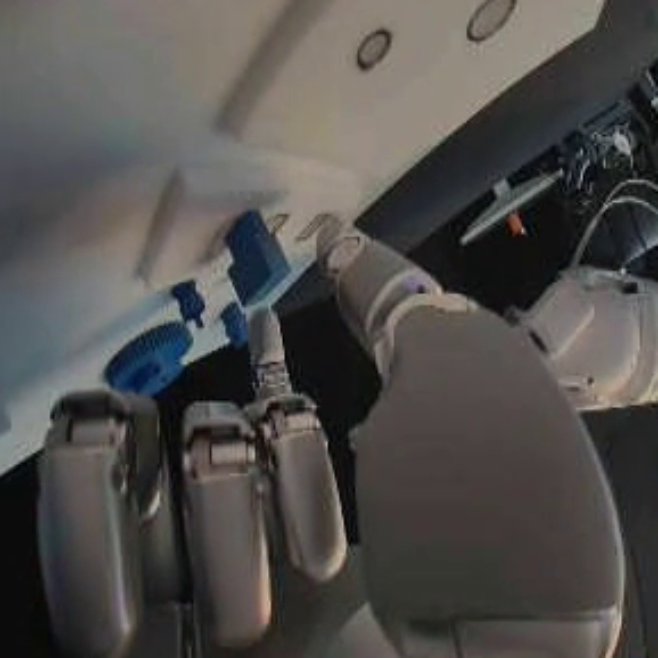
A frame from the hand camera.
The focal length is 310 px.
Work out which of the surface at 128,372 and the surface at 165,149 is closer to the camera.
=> The surface at 165,149
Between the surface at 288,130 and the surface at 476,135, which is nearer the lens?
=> The surface at 288,130
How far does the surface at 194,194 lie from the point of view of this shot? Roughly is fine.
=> 9 cm
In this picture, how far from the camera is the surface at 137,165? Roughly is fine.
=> 7 cm
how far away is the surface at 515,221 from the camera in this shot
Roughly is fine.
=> 158 cm
